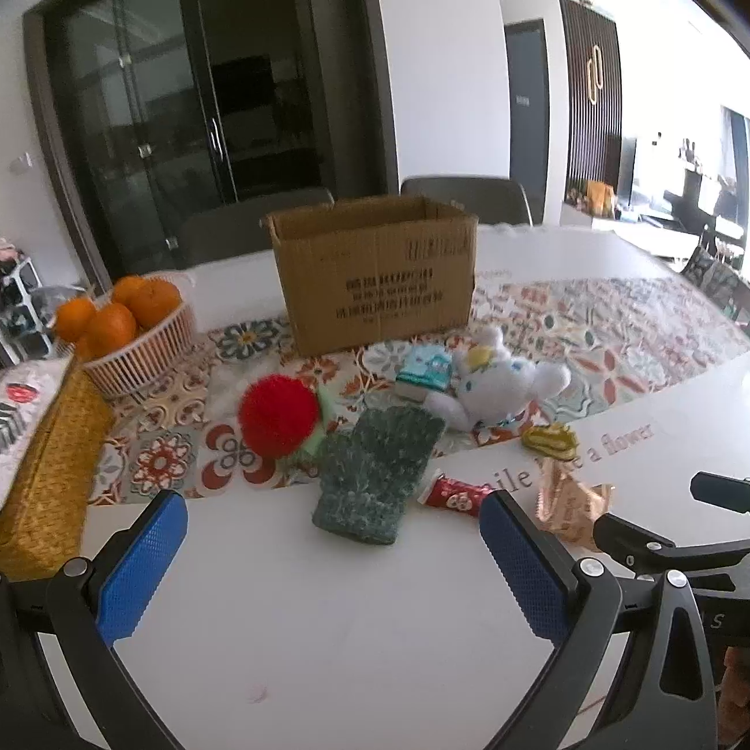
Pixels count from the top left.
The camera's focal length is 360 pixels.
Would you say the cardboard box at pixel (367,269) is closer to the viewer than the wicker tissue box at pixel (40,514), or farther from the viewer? Farther
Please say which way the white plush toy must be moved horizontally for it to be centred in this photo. Left
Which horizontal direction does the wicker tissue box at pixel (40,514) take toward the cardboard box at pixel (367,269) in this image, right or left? Right
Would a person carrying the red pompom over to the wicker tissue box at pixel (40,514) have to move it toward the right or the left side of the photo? Left
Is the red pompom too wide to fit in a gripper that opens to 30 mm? Yes
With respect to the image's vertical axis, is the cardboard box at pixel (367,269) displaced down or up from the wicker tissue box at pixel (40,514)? Up
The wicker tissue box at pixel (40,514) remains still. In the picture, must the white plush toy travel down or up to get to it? Down
